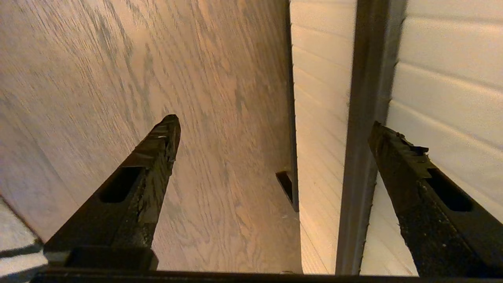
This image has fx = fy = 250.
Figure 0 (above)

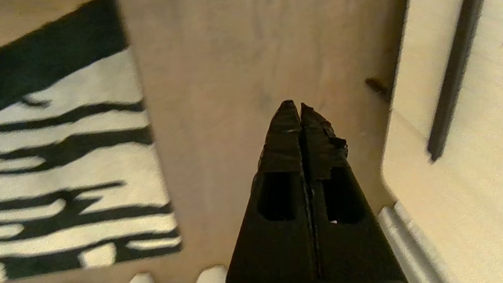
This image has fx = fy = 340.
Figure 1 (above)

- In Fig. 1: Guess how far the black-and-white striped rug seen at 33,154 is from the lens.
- 0.657 m
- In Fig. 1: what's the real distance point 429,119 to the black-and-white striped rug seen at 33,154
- 0.699 m
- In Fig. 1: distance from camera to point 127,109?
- 0.646 m
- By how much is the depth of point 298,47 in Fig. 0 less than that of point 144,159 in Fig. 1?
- 0.449 m
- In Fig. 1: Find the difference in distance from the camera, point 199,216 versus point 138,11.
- 0.239 m
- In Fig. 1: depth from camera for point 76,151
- 0.669 m
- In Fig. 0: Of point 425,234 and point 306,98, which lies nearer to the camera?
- Point 425,234
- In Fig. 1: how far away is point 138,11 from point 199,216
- 0.464 m
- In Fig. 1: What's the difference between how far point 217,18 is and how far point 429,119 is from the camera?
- 0.115 m
